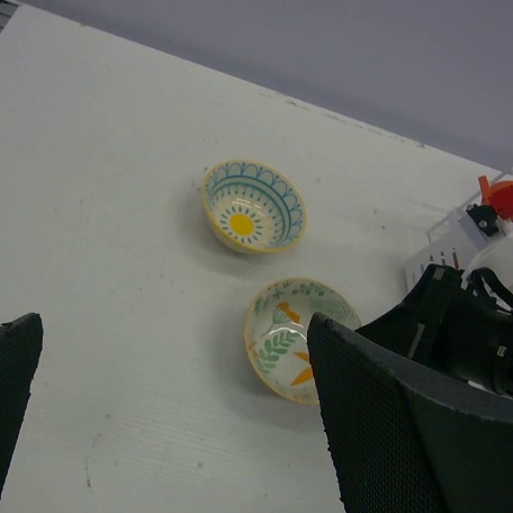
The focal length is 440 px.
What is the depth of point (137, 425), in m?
0.391
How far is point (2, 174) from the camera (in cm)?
47.9
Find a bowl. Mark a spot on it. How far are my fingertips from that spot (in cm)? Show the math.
Where the fingertips would meet: pixel (169, 345), depth ≈ 14.8 cm
Bowl: pixel (280, 312), depth ≈ 44.9 cm
Ahead = object depth − fingertip depth = 44.9 − 14.8 = 30.1 cm
Right of the fingertips ≈ 9.7 cm
Down from the fingertips ≈ 1.5 cm
Total distance = √(ahead² + right² + down²) = √(30.1² + 9.7² + 1.5²) = 31.7 cm
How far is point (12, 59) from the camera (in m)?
0.568
